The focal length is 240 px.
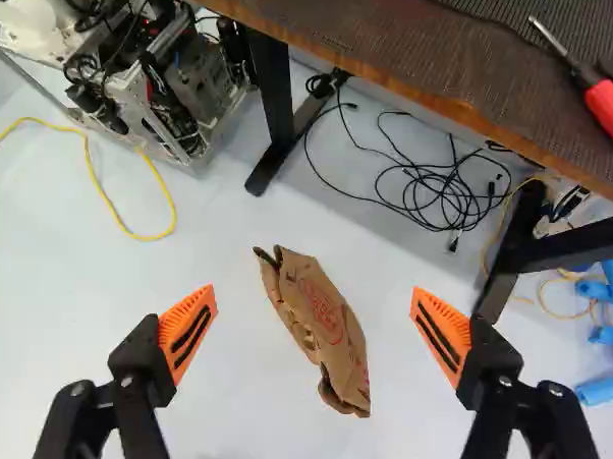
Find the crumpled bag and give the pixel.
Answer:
(325, 322)

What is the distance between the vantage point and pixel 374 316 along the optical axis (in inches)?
29.90

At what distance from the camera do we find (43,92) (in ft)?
2.450

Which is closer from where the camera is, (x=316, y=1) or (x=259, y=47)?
(x=316, y=1)

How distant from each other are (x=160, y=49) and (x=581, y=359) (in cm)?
144.8

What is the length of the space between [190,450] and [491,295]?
100.4 centimetres

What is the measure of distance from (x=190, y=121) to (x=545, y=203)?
119.6cm

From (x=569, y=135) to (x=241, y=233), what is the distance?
2.589ft

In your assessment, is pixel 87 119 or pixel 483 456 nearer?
pixel 483 456

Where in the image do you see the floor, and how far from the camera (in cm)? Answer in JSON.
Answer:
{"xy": [70, 311], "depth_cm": 77.2}

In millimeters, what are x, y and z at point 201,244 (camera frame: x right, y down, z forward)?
(-355, 53, 832)

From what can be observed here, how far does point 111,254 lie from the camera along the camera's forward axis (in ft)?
2.705

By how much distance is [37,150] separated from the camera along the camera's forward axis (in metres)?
0.948

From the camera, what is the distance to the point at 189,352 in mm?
140

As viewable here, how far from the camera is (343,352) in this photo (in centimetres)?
53.5

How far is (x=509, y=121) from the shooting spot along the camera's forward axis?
0.212m

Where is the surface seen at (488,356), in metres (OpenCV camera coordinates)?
(0.087, 0.061, 0.110)

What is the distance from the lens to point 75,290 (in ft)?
2.596

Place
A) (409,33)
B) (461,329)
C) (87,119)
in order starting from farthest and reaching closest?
(87,119), (409,33), (461,329)
